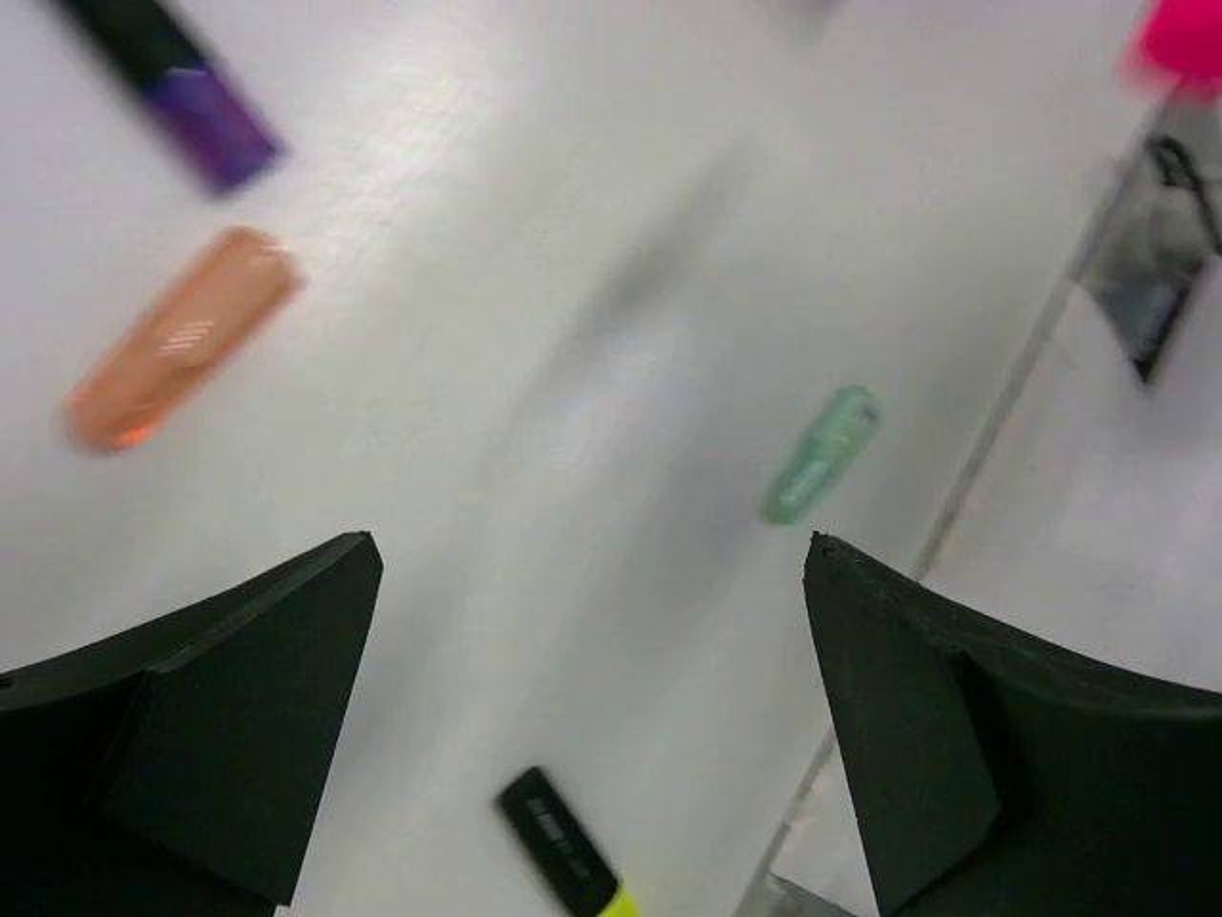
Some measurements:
From the purple highlighter @ (159, 62) to the orange cap @ (243, 276) it is 6.6 cm.
The orange cap @ (243, 276) has a width of 2.7 cm.
In the real world, the longest dimension of the orange cap @ (243, 276) is about 8.8 cm.
